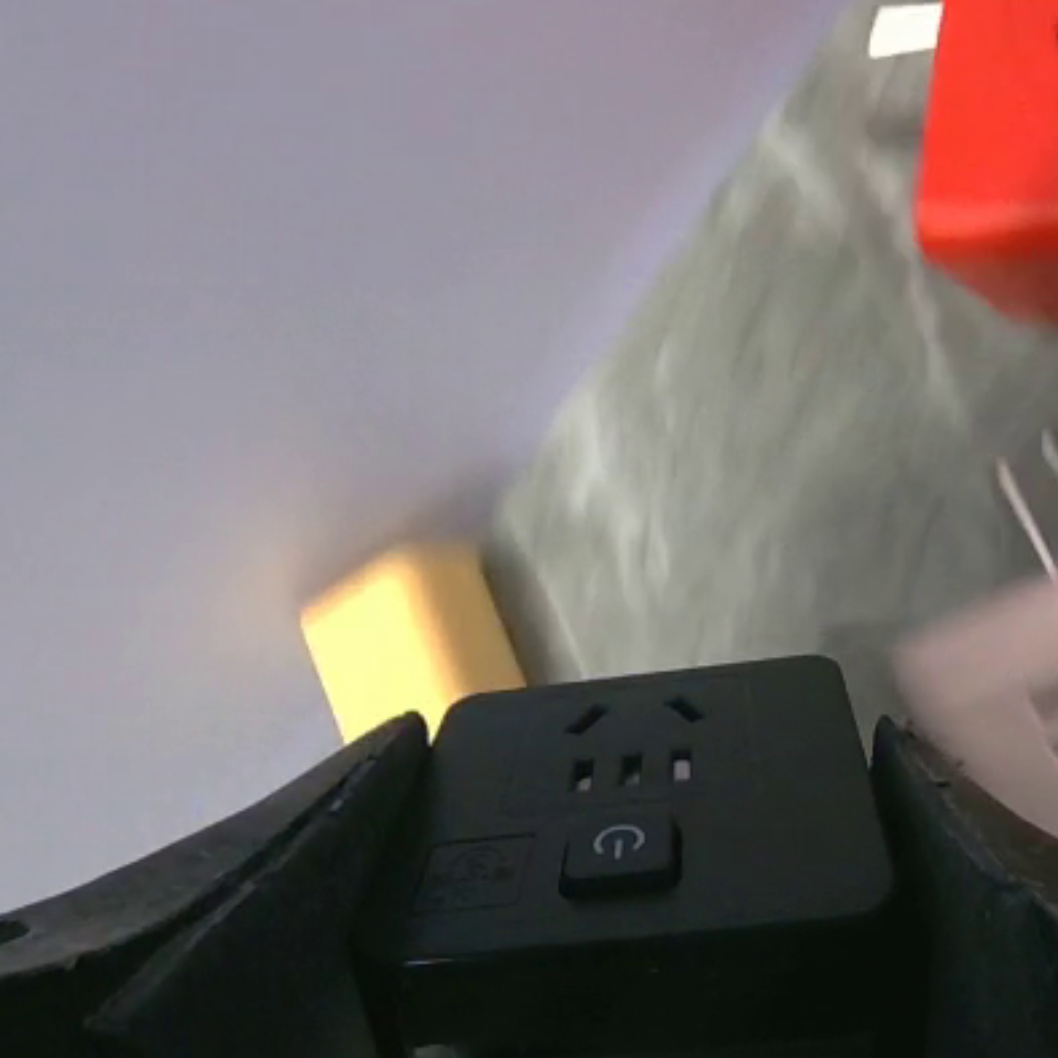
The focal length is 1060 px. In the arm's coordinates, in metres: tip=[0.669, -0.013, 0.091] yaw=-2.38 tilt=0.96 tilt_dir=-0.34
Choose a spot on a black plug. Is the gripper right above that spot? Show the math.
Black plug: at (640, 925)
Spot straight below the gripper: (649, 754)
Gap right in the picture ≈ 0.024 m
Gap up in the picture ≈ -0.009 m
Picture right, in the arm's axes = (cos(yaw), sin(yaw)) = (cos(-2.38), sin(-2.38)) = (-0.724, -0.690)
Picture up, in the arm's axes = (-sin(yaw), cos(yaw)) = (0.690, -0.724)
Move = gap right * picture right + gap up * picture up = 0.024 * (-0.724, -0.690) + (-0.009) * (0.690, -0.724) = (-0.024, -0.010) m
Target = tip + move = (0.669, -0.013) + (-0.024, -0.010) = (0.645, -0.023) m
Length of the move = sqrt((-0.024)^2 + (-0.010)^2) = 0.026 m
Lined up (within 0.02 m)? 0.026 >= 0.02, so no
